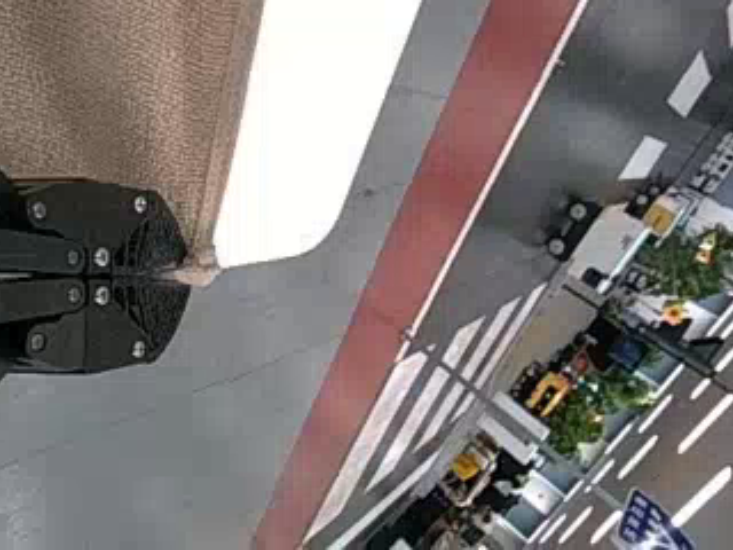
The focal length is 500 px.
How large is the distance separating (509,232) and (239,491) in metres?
2.619

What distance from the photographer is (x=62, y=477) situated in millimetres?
1560

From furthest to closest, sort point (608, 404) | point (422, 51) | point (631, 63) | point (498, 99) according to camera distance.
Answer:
1. point (608, 404)
2. point (631, 63)
3. point (498, 99)
4. point (422, 51)

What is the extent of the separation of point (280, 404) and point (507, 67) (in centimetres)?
193.6

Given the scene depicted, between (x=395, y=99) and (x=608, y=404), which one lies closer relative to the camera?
(x=395, y=99)

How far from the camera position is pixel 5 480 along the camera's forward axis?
1390mm

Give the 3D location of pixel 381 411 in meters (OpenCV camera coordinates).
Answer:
(0.116, 1.087, 3.973)

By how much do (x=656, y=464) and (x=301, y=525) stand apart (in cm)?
670.4

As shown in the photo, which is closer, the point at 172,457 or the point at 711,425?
the point at 172,457

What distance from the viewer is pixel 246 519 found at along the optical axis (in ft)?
10.014

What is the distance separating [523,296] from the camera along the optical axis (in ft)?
18.495

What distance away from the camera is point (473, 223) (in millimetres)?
3098

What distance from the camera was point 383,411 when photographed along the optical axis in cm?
401.0

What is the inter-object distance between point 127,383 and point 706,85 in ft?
26.225

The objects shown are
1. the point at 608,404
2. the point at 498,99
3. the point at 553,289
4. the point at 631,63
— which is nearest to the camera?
the point at 498,99

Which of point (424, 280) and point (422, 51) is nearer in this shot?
point (422, 51)

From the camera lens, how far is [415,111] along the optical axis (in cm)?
189.1

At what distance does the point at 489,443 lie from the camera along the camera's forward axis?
8.137m

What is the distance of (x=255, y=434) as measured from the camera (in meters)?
2.472

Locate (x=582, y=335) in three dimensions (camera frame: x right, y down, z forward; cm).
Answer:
(549.2, 154.3, 1272.1)

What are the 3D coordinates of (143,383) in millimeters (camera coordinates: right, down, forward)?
(-728, 355, 1599)

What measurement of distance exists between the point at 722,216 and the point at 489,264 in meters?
11.889

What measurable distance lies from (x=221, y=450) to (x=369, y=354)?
1.083m
